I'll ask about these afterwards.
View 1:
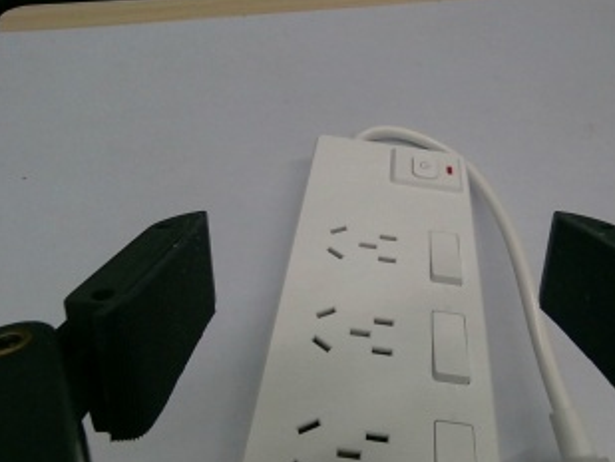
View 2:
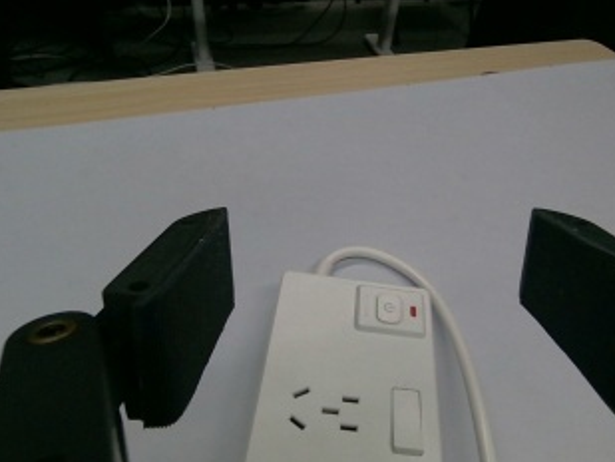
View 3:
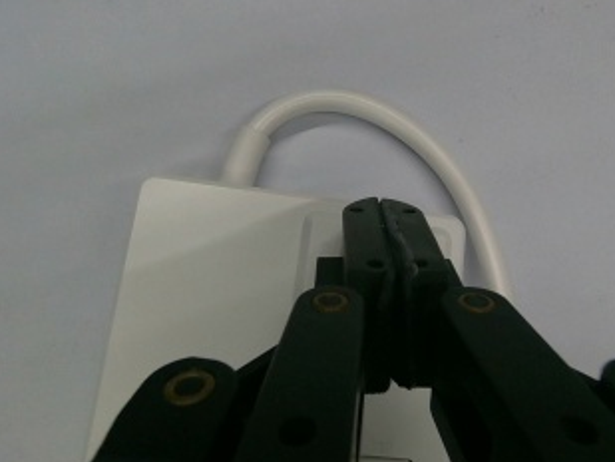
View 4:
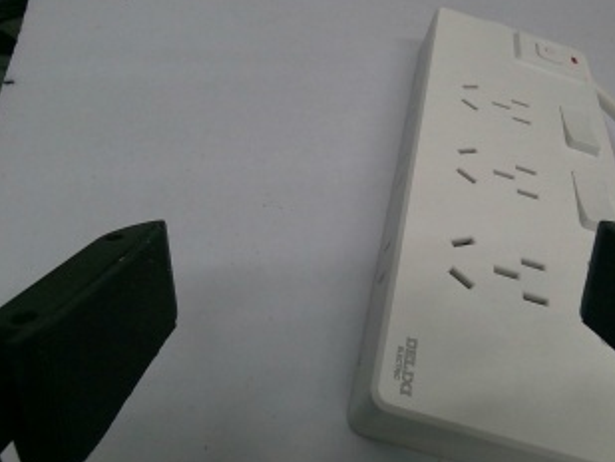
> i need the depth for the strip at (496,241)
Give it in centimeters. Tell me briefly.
Approximately 13.3 centimeters.
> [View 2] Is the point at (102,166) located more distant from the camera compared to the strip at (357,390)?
Yes
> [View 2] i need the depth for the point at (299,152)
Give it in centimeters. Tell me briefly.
About 36.5 centimeters from the camera.
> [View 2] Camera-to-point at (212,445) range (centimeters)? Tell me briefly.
Somewhere near 21.1 centimeters.
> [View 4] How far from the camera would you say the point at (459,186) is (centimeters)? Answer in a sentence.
I'd say 14.6 centimeters.
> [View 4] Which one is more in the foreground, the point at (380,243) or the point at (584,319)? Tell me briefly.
Closer: the point at (584,319)
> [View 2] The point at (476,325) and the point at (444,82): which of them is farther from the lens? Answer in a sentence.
I'd go with the point at (444,82).
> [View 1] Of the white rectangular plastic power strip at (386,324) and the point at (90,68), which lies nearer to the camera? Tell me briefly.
The white rectangular plastic power strip at (386,324), I think.
